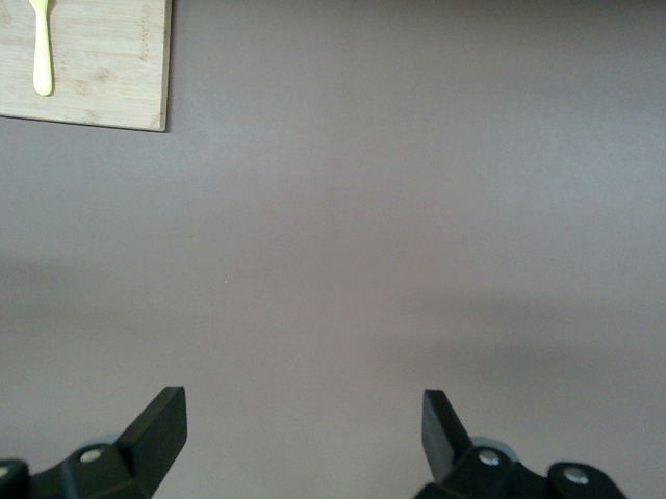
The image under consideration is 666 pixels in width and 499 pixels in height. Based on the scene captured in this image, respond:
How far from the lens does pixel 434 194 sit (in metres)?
0.554

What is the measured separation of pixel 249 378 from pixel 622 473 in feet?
1.891

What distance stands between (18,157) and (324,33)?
464 millimetres

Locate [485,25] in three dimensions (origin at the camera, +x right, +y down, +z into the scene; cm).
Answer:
(19.5, -29.5, 52.1)

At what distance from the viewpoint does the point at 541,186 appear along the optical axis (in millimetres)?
547

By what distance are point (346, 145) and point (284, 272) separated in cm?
19.8

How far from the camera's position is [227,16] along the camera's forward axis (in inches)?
20.90

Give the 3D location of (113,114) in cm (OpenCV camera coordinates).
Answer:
(-30.2, -18.6, 54.3)

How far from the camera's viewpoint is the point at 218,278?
581mm

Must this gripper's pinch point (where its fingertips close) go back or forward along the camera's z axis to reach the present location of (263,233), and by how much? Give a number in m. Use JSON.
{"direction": "forward", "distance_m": 0.406}

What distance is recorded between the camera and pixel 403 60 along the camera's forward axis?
1.741 ft

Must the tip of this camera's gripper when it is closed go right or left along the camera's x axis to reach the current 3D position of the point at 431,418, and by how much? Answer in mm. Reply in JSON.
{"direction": "right", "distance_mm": 43}

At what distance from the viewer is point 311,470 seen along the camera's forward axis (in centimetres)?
61.8

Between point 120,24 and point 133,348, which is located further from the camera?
point 133,348

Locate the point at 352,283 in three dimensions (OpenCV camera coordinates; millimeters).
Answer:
(24, 46, 575)

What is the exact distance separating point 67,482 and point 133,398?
592 mm

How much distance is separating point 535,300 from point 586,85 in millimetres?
296

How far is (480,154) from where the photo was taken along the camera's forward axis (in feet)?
1.784

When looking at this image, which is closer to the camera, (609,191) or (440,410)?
(440,410)

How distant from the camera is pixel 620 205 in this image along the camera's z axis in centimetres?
54.6

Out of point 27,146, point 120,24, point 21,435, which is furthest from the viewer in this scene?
point 21,435

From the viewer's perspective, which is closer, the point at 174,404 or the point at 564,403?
the point at 174,404

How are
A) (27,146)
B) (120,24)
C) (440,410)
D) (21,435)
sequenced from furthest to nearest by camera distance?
(21,435)
(27,146)
(120,24)
(440,410)

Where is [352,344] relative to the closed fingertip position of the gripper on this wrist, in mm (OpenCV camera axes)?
(35, 77, 424)

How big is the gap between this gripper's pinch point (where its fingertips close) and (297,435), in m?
0.501

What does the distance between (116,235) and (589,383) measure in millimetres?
720

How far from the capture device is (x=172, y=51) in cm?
54.0
